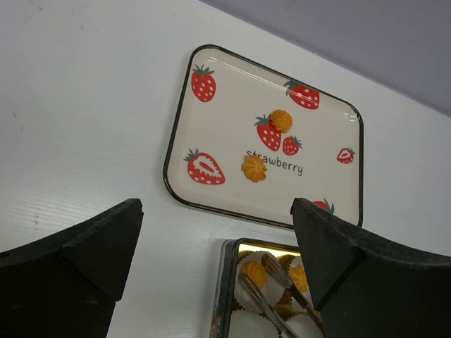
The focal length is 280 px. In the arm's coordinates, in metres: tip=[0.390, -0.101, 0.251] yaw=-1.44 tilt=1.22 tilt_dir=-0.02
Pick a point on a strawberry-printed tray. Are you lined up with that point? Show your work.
Strawberry-printed tray: at (226, 124)
Where the gripper would land if it went straight down: (154, 236)
Gap right in the picture ≈ 0.098 m
Gap up in the picture ≈ 0.173 m
Picture right, in the arm's axes = (cos(yaw), sin(yaw)) = (cos(-1.44), sin(-1.44)) = (0.130, -0.991)
Picture up, in the arm's axes = (-sin(yaw), cos(yaw)) = (0.991, 0.130)
Move = gap right * picture right + gap up * picture up = 0.098 * (0.130, -0.991) + 0.173 * (0.991, 0.130) = (0.184, -0.075) m
New position = tip + move = (0.390, -0.101) + (0.184, -0.075) = (0.574, -0.176) m
Distance to move = sqrt(0.184^2 + (-0.075)^2) = 0.199 m
Lined up (within 0.02 m)? 0.199 >= 0.02, so no
